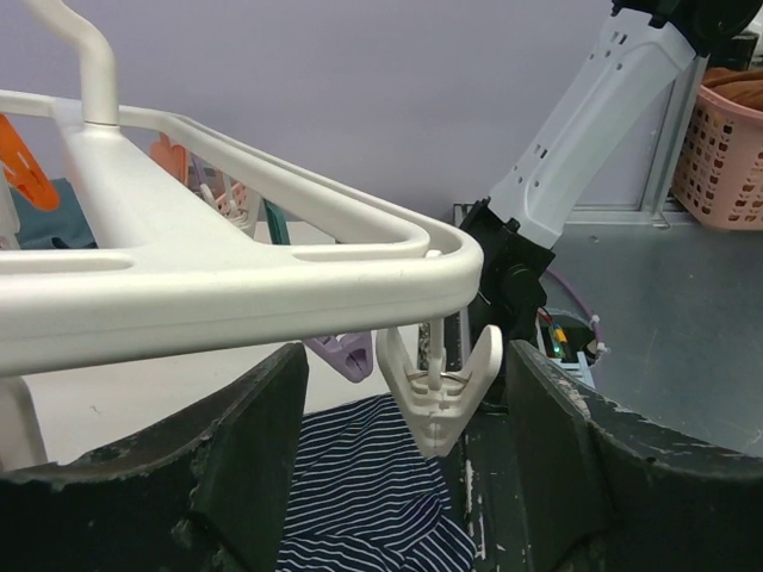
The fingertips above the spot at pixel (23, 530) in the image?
Yes.
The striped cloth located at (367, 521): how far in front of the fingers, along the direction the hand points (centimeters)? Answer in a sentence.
The fingertips would come level with the striped cloth located at (367, 521) after a forward move of 3 cm.
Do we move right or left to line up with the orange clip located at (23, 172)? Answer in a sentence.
Horizontally, the orange clip located at (23, 172) is offset from the gripper to the left.
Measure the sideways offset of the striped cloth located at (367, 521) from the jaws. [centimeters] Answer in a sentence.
The arm's lateral step to align the jaws with the striped cloth located at (367, 521) is 3 cm left.
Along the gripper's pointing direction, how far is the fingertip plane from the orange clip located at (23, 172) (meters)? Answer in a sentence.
The fingertips would come level with the orange clip located at (23, 172) after a forward move of 0.19 m.
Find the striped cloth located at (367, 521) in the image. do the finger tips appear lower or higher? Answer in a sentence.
In the image, the finger tips appear higher than the striped cloth located at (367, 521).
